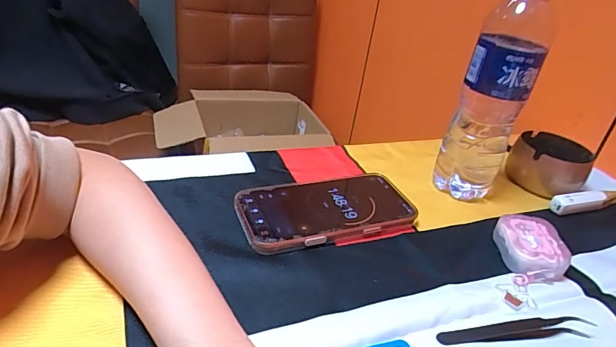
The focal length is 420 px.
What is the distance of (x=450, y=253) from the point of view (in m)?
0.38

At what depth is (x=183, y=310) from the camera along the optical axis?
0.792 ft

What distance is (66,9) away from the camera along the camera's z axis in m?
1.10

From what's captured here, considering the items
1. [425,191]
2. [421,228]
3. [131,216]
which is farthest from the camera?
[425,191]

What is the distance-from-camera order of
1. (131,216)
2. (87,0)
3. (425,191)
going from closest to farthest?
1. (131,216)
2. (425,191)
3. (87,0)

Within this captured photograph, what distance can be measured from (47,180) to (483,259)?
356mm

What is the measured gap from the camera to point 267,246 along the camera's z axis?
0.35 metres

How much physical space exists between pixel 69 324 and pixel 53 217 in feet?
0.24

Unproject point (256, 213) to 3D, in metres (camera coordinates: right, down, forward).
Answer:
(-0.046, 0.036, 0.378)

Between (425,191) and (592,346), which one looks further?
(425,191)

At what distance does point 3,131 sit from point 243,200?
0.19 metres

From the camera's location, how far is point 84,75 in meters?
1.21

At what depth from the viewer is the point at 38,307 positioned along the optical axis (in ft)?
0.92

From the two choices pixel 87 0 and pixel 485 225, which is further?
pixel 87 0

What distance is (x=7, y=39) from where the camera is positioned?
1.17 meters

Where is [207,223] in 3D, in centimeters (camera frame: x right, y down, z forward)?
(-8.9, 4.5, 37.8)

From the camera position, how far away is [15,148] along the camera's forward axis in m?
0.26

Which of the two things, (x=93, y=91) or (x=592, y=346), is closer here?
(x=592, y=346)

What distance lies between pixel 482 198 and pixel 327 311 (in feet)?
0.83

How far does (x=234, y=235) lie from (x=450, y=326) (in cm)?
18.7

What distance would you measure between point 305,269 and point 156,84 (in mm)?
1081

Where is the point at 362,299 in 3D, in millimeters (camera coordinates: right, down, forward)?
(41, 95, 318)

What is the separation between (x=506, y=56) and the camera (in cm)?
37.9
